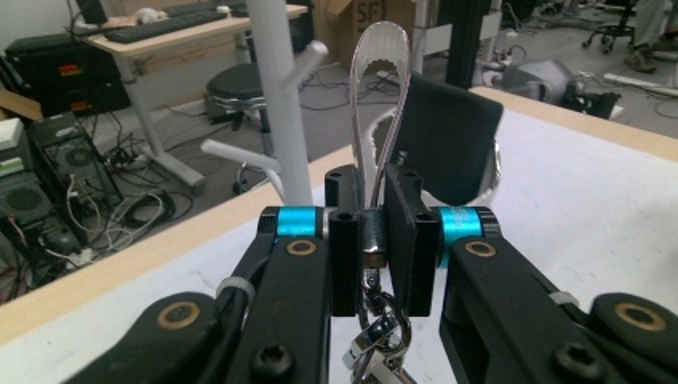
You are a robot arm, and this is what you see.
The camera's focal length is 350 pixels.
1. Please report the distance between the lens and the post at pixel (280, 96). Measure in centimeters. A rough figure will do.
20 cm or so.
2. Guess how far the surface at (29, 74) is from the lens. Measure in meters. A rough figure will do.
That's 2.11 m.
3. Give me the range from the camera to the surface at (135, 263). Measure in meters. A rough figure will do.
0.37 m.
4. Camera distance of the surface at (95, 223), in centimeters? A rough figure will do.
137 cm, roughly.
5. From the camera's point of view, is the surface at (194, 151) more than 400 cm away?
No.
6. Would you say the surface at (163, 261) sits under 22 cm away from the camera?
No.
